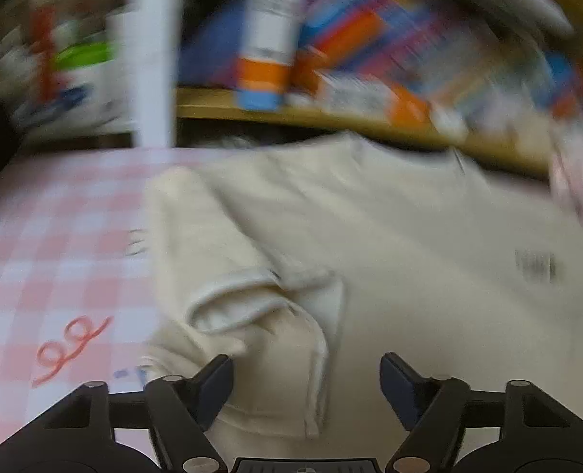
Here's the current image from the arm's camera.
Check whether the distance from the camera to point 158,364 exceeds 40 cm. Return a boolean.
False
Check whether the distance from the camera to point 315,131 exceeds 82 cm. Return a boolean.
False
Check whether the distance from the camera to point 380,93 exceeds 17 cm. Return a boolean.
True
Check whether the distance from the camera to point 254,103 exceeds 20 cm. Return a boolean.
True
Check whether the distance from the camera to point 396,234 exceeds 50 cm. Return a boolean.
False
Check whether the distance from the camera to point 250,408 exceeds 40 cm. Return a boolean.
False
